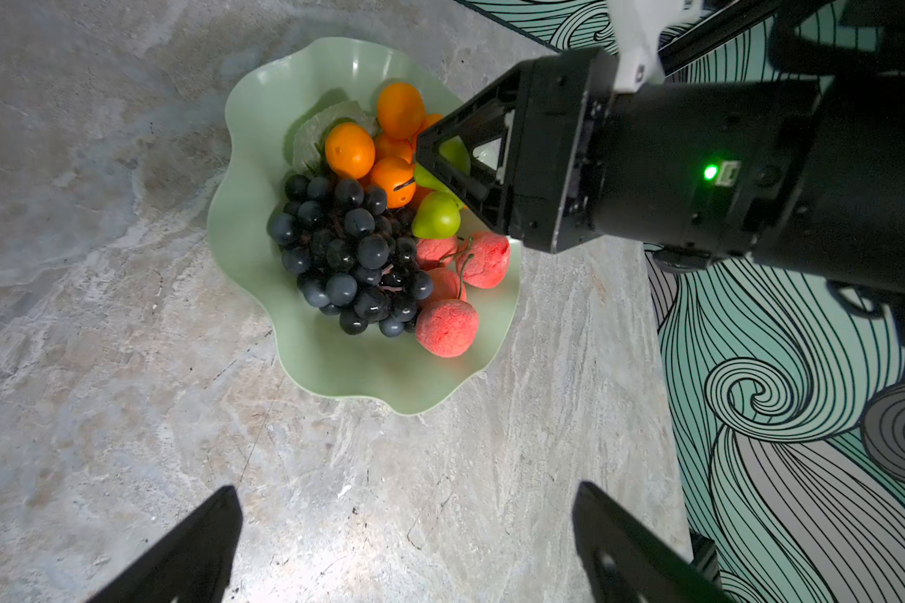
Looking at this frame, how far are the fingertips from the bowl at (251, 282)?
About 13.0cm
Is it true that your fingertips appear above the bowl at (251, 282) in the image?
No
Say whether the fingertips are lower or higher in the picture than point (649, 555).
Higher
